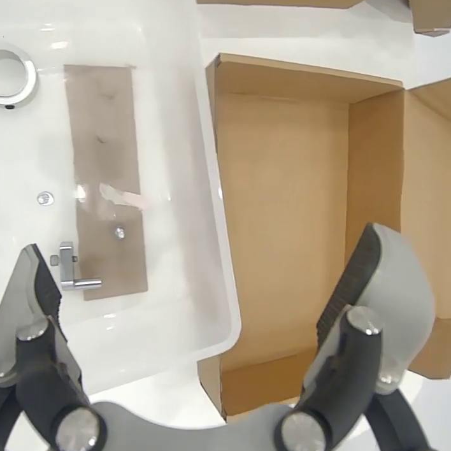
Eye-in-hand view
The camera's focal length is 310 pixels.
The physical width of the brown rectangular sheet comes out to 5.8 cm.
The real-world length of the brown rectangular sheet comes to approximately 21.4 cm.
